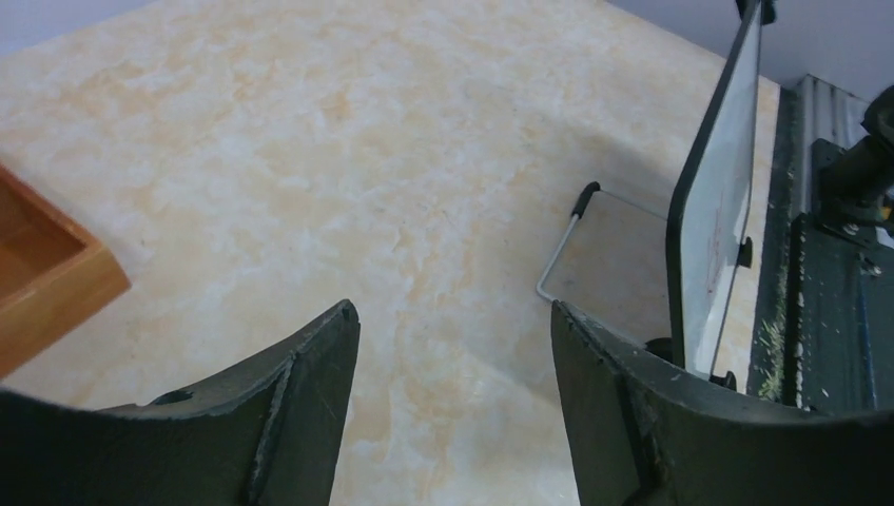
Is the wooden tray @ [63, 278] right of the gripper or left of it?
left
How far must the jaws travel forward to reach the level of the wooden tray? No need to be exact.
about 7 cm
